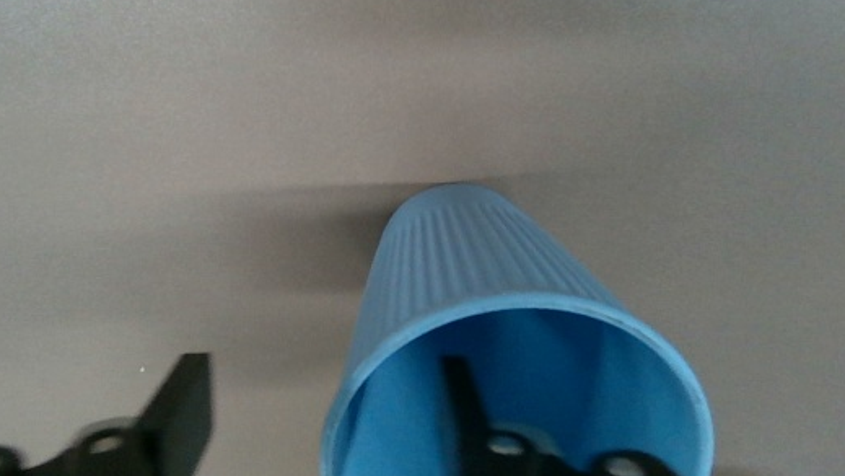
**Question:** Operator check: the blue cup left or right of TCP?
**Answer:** Going by the photo, right.

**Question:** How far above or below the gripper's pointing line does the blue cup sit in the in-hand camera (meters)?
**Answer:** You need 0.044m up.

